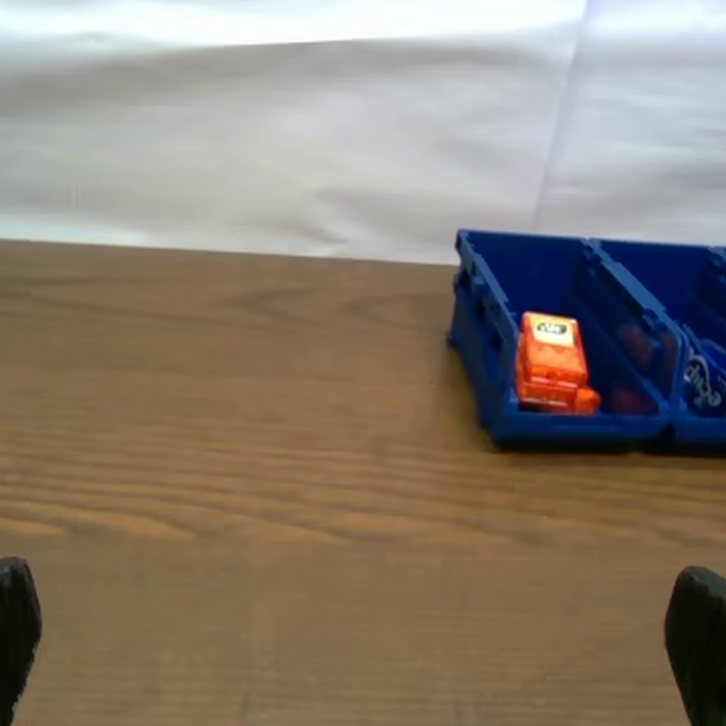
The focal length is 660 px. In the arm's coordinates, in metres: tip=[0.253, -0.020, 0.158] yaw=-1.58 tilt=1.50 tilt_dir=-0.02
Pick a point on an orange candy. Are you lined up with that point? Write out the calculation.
Orange candy: pixel (553, 359)
Spot straight below the gripper: below the picture
Offset right in the picture: about 0.127 m
Offset up in the picture: about 0.293 m
Picture right, in the arm's axes = (cos(yaw), sin(yaw)) = (cos(-1.58), sin(-1.58)) = (-0.009, -1.000)
Picture up, in the arm's axes = (-sin(yaw), cos(yaw)) = (1.000, -0.009)
Move = offset right * picture right + offset up * picture up = 0.127 * (-0.009, -1.000) + 0.293 * (1.000, -0.009) = (0.292, -0.130) m
Target = tip + move = (0.253, -0.020) + (0.292, -0.130) = (0.545, -0.150) m
Length of the move = sqrt(0.292^2 + (-0.130)^2) = 0.320 m
Lined up (within 0.02 m)? 0.320 >= 0.02, so no
